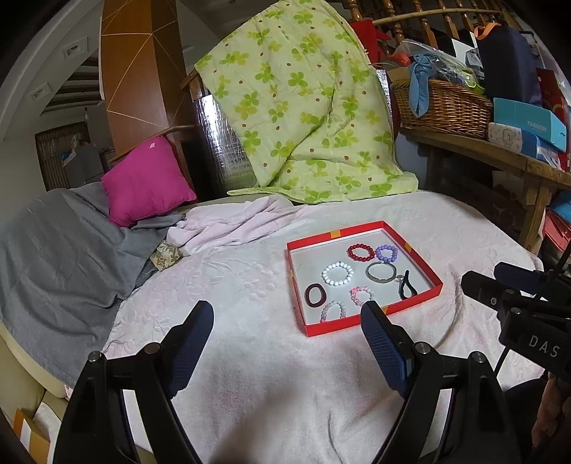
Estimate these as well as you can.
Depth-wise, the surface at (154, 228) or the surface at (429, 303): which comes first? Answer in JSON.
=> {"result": "surface at (429, 303)"}
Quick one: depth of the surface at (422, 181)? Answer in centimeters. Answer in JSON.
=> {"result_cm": 109.7}
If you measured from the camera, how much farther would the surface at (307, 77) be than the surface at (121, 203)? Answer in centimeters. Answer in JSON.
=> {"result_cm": 12.2}
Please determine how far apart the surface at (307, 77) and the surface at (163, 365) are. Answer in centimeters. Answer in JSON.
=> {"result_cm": 112.2}
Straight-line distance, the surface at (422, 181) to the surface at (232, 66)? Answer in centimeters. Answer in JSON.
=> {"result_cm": 123.8}
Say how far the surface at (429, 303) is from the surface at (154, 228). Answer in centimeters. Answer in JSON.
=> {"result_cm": 88.7}
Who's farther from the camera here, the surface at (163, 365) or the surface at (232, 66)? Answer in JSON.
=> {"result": "surface at (232, 66)"}
